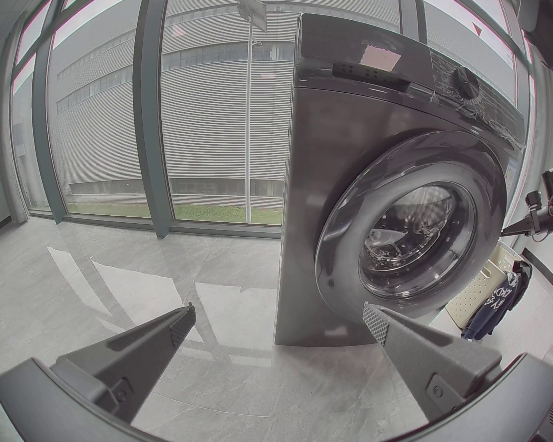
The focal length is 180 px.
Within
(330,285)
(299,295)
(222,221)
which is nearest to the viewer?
(330,285)

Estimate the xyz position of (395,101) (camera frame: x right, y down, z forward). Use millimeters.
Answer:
(176, -176, 204)

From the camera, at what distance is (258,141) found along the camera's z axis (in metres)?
0.94

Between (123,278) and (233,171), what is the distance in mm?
861

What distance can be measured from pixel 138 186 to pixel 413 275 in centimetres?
154.7

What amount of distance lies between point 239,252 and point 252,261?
0.390 feet

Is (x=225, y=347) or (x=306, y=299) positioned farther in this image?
(x=225, y=347)

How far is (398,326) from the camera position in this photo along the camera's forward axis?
65 mm

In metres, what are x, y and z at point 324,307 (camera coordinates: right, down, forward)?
(0.121, 0.220, 0.423)

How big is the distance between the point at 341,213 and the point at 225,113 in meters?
0.92

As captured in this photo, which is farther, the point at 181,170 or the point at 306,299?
the point at 181,170

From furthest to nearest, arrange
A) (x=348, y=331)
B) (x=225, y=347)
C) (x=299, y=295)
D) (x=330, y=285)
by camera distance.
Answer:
(x=225, y=347)
(x=348, y=331)
(x=299, y=295)
(x=330, y=285)

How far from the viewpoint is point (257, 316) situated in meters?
0.66

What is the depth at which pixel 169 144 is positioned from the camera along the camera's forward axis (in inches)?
37.32

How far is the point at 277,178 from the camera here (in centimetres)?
104.0

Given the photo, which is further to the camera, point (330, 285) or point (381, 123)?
point (330, 285)

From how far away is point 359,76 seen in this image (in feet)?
0.64

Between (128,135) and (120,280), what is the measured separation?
891mm

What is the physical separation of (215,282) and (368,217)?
75.6cm

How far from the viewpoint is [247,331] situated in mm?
605

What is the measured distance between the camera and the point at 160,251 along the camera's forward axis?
3.192 ft

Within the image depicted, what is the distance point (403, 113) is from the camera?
21.1cm

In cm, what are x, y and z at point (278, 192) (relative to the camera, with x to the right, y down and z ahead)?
(1.3, -17.3, 108.7)
